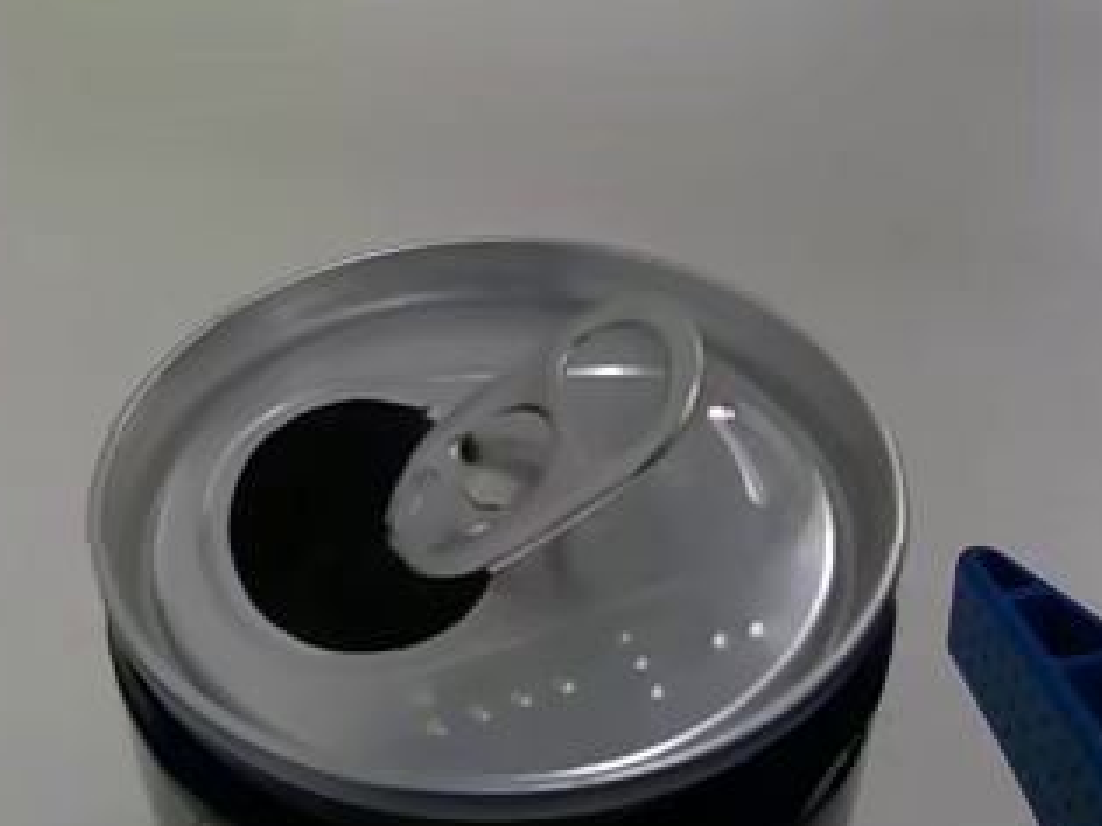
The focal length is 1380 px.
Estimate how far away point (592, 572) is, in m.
0.086
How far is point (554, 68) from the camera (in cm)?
37.8
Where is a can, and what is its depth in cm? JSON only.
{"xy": [505, 722], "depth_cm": 7.6}
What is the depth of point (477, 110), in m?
0.359
